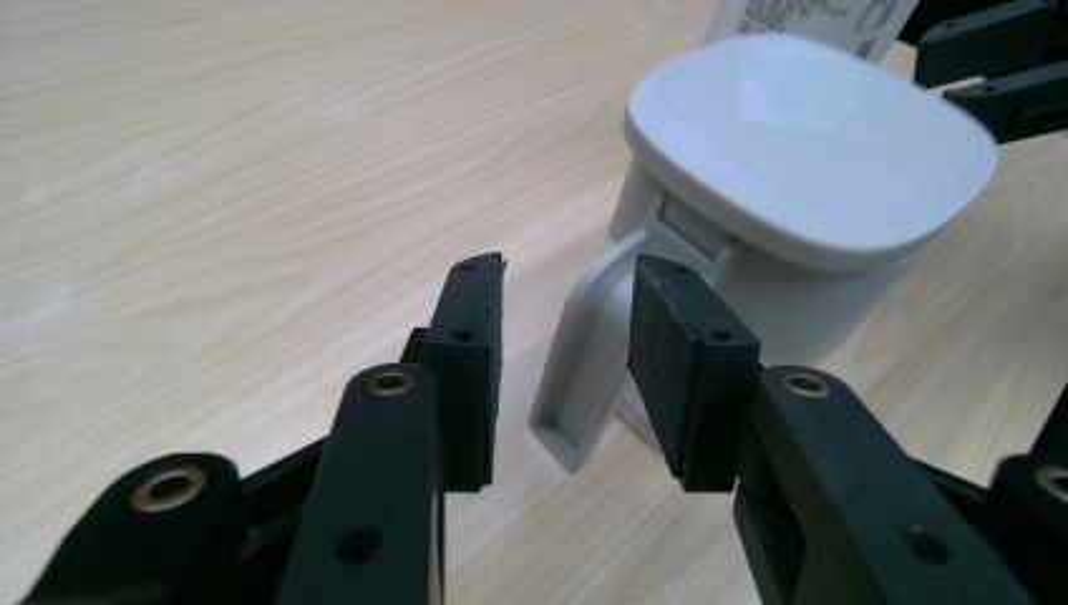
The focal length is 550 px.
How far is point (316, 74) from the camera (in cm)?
32.8
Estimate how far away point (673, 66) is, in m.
0.140
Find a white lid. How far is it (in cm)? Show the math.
Position in the image: (829, 160)
Edge pixels: (653, 74), (946, 221)
Span in pixels = sqrt((946 - 653)^2 + (221 - 74)^2) = 328 px
Real span ≈ 7.3 cm
Distance from the camera = focal length * real span / span in pixels = 550 * 7.3 / 328 = 12.2 cm
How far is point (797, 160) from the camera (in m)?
0.121
